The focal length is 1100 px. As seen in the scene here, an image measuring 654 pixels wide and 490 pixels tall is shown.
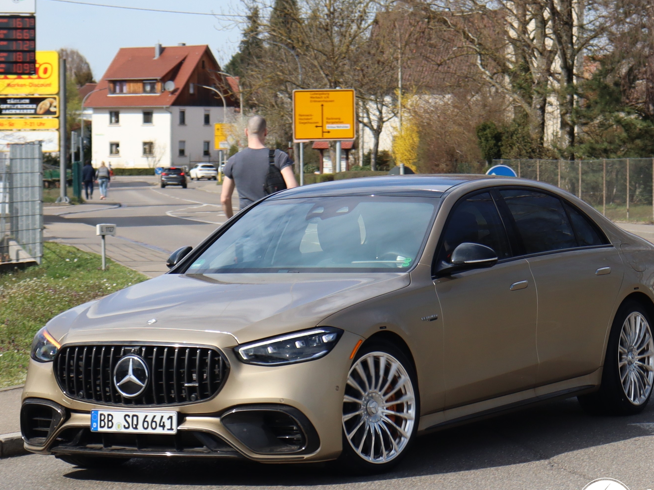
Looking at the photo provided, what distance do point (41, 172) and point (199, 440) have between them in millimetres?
12949

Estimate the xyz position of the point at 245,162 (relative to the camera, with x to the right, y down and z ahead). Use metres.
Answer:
(-0.77, -0.78, 10.39)

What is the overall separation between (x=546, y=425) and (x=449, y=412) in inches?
47.7

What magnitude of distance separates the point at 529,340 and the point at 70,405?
2.56 metres

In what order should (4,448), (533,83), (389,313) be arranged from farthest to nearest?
(533,83), (4,448), (389,313)

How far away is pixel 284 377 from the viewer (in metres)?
4.95

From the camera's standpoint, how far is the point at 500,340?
6015 mm

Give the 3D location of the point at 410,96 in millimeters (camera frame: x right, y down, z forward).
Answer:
(3825, -6842, 50376)

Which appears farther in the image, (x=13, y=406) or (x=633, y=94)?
(x=633, y=94)

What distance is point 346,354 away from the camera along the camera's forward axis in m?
5.09

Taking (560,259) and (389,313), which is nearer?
(389,313)

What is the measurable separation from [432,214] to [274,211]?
3.64ft

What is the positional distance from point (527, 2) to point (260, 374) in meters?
30.7

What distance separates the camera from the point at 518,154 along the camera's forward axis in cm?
4092

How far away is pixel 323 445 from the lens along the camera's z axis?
5.06 metres

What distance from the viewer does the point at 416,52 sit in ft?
123

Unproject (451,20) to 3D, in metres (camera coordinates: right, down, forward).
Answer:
(4.00, -7.21, 34.99)

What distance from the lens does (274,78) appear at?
4492 centimetres

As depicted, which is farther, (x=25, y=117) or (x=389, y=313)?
(x=25, y=117)

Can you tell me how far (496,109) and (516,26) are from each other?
6.09 meters

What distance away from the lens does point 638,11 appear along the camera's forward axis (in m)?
31.3

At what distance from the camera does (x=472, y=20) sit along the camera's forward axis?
35.4 m

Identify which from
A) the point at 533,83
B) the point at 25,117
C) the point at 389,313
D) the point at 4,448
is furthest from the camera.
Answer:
the point at 25,117
